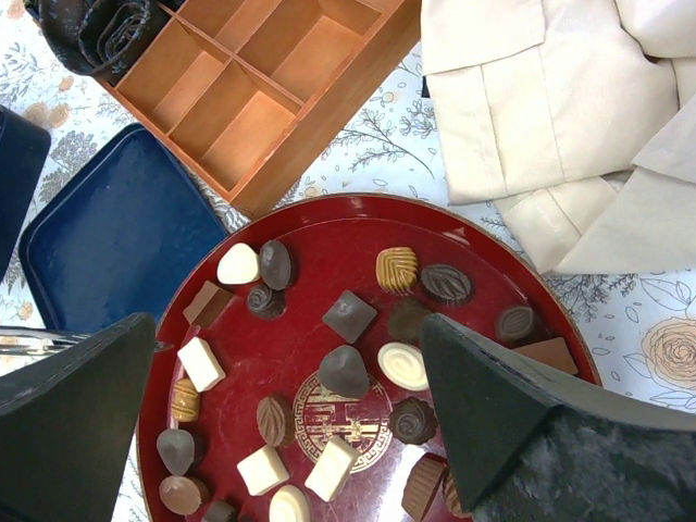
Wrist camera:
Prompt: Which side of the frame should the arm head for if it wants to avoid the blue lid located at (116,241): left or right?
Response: Right

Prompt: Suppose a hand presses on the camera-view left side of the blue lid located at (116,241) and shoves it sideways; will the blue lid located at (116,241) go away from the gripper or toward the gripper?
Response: Toward the gripper

